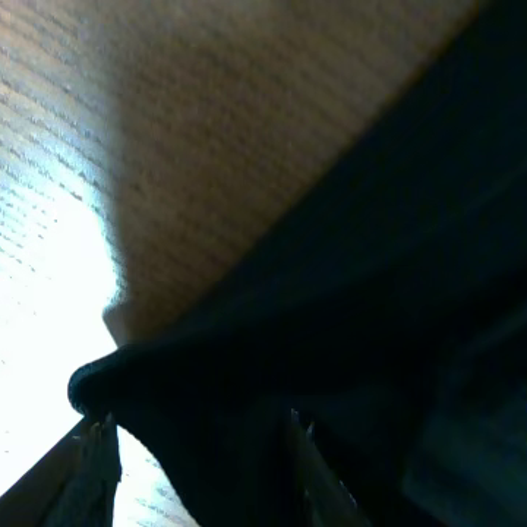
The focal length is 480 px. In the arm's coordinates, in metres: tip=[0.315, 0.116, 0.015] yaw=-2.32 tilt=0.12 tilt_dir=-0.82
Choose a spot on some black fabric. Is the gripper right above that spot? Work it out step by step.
Black fabric: at (429, 283)
Going straight down, the gripper lands at: (196, 362)
Offset right in the picture ~ 0.055 m
Offset up in the picture ~ 0.023 m
Picture right, in the arm's axes = (cos(yaw), sin(yaw)) = (cos(-2.32), sin(-2.32)) = (-0.681, -0.732)
Picture up, in the arm's axes = (-sin(yaw), cos(yaw)) = (0.732, -0.681)
Move = offset right * picture right + offset up * picture up = 0.055 * (-0.681, -0.732) + 0.023 * (0.732, -0.681) = (-0.021, -0.056) m
Goal = tip + move = (0.315, 0.116) + (-0.021, -0.056) = (0.294, 0.060) m
Distance to move = sqrt((-0.021)**2 + (-0.056)**2) = 0.060 m
Lined up (within 0.02 m)? 0.060 >= 0.02, so no
